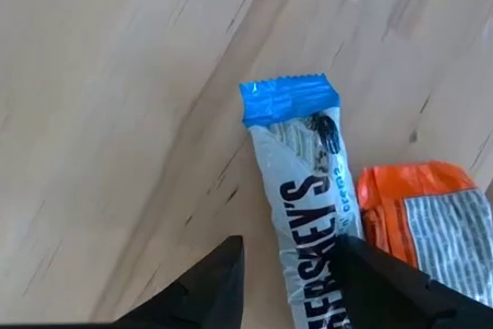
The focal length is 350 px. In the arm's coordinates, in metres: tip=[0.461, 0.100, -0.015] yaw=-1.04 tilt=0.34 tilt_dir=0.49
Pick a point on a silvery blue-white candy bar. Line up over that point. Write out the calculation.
Silvery blue-white candy bar: pixel (307, 227)
Going straight down, the gripper lands at: (297, 249)
Gap right in the picture ≈ 0.001 m
Gap up in the picture ≈ 0.008 m
Picture right, in the arm's axes = (cos(yaw), sin(yaw)) = (cos(-1.04), sin(-1.04)) = (0.506, -0.862)
Picture up, in the arm's axes = (-sin(yaw), cos(yaw)) = (0.862, 0.506)
Move = gap right * picture right + gap up * picture up = 0.001 * (0.506, -0.862) + 0.008 * (0.862, 0.506) = (0.007, 0.003) m
Goal = tip + move = (0.461, 0.100) + (0.007, 0.003) = (0.468, 0.103) m
Distance to move = sqrt(0.007^2 + 0.003^2) = 0.008 m
Lined up already (within 0.02 m)? 0.008 < 0.02, so yes
